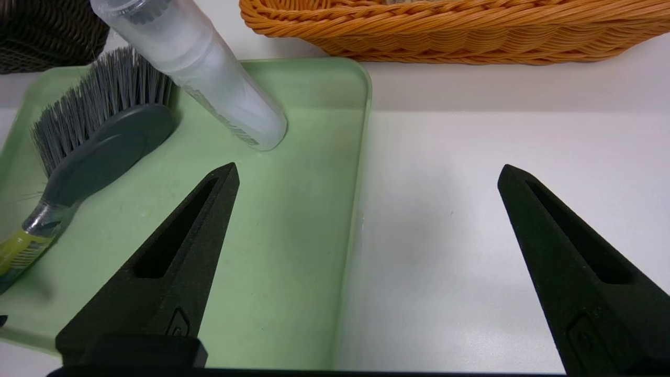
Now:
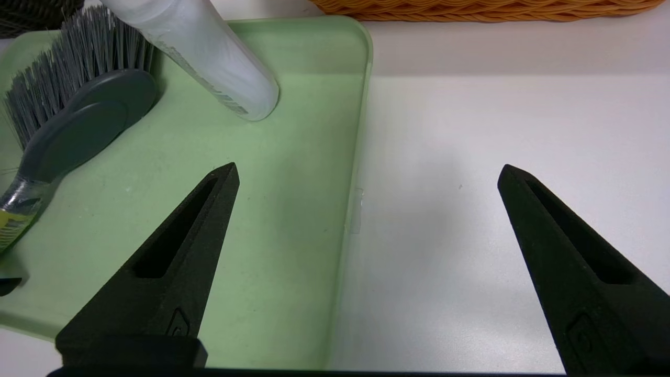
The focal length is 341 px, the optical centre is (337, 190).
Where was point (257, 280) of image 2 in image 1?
[265, 299]
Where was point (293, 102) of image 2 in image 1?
[299, 134]
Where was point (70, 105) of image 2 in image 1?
[95, 136]
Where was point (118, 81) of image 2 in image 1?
[139, 114]
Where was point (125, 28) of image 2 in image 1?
[148, 67]
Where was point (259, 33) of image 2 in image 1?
[269, 71]
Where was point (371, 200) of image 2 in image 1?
[371, 224]
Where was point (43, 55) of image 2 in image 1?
[71, 91]
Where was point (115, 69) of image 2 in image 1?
[137, 104]
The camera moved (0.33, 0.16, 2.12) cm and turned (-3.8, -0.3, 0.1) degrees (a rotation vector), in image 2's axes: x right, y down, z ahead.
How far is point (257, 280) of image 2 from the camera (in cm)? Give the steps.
Same point in image 1: (265, 299)
Lens distortion: small
Corrected for the turn = (265, 299) rotated by (3.8, 0.3, -0.1) degrees = (268, 275)
Shift in x = 268 - 257 = 11 px
Pixels from centre = 268 - 337 = -69 px
Depth = (focal length × move right - pixels from centre × move ahead) / shift = (341 × 0.33 - (-69) × 2.12) / 11 = (112.53 - (-146.28)) / 11 = 258.81 / 11 = 23.5 cm
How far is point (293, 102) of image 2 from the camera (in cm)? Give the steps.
Same point in image 1: (299, 134)
Lens distortion: small
Corrected for the turn = (299, 134) rotated by (3.8, 0.3, -0.1) degrees = (300, 111)
Shift in y = 111 - 102 = 9 px, too small to triangulate
Depth by eye ≈ 25.9 cm
